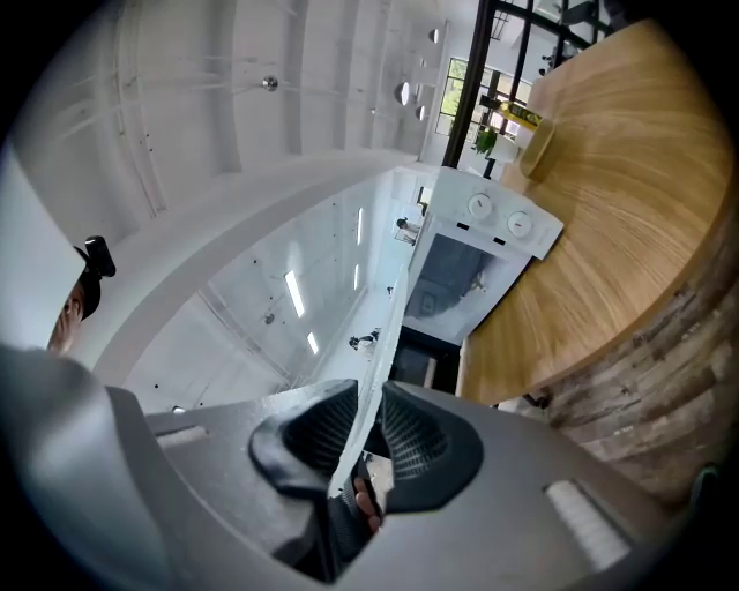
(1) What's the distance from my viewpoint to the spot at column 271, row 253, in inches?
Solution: 119.1 in
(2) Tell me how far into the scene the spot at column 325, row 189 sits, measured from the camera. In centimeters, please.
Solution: 187.3 cm
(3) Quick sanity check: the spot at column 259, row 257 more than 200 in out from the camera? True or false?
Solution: false
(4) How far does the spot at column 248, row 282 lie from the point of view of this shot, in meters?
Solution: 2.748 m
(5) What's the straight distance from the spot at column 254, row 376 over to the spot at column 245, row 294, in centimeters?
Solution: 198.0 cm
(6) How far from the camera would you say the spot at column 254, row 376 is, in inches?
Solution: 130.4 in
